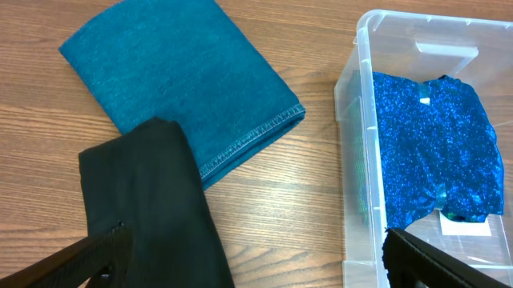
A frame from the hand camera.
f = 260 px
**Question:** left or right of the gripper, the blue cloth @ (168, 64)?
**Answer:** Left.

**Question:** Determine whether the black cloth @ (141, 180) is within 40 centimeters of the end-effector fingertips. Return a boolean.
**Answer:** True

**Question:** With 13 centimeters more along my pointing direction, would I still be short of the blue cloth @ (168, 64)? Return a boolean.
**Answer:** True

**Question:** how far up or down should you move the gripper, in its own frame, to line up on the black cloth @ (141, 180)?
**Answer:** 9.3 centimeters down.

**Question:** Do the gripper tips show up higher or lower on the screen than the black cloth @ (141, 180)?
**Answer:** Lower.

